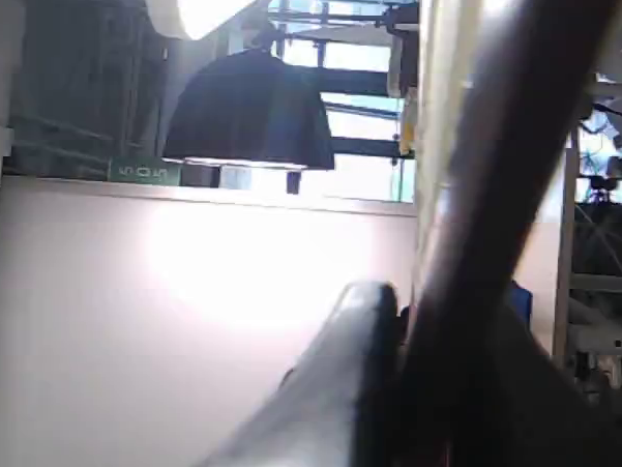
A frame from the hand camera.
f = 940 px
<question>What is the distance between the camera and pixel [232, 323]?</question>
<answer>4.74 m</answer>
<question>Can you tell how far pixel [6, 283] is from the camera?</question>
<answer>4.92 m</answer>
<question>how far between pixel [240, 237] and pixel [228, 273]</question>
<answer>0.20 m</answer>
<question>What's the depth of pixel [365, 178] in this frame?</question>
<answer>5.27 m</answer>
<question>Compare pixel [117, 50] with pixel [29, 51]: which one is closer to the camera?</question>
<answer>pixel [29, 51]</answer>
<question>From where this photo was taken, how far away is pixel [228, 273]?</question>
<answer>4.83 m</answer>
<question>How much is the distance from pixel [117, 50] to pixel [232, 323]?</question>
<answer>2.22 m</answer>
